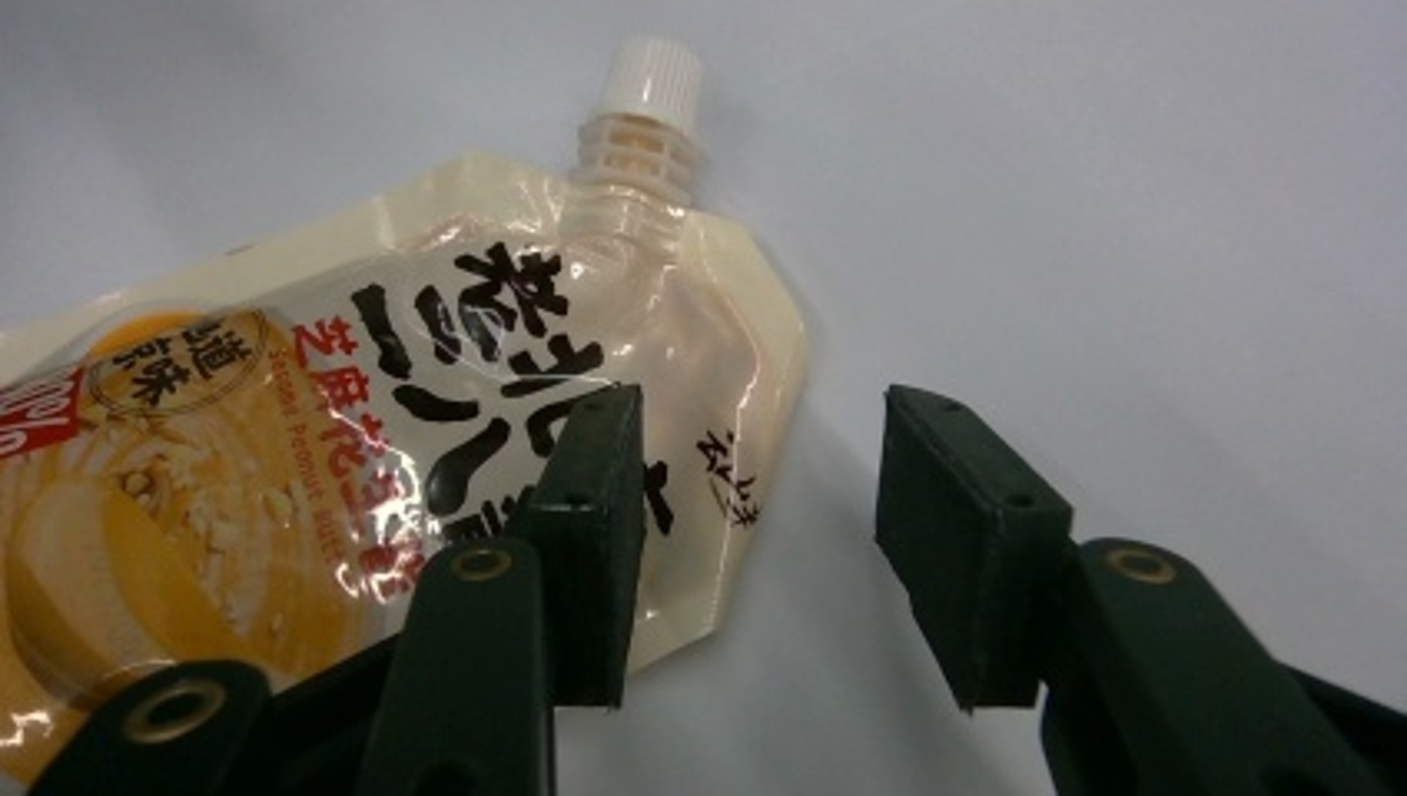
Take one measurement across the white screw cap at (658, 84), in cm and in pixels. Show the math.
Actual span ≈ 1.6 cm
Opposite edges: (613, 72), (699, 95)
Apparent span = √((699 - 613)² + (95 - 72)²) = 89 px
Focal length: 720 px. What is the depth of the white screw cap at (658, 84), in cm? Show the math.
Depth = focal length × actual span / apparent span = 720 × 1.6 / 89 = 12.9 cm
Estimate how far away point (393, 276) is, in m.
0.126
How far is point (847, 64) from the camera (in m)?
0.155
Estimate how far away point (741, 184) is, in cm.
14.3
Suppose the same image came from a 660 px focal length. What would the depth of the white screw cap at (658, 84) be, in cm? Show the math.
Depth = focal length × actual span / apparent span = 660 × 1.6 / 89 = 11.9 cm
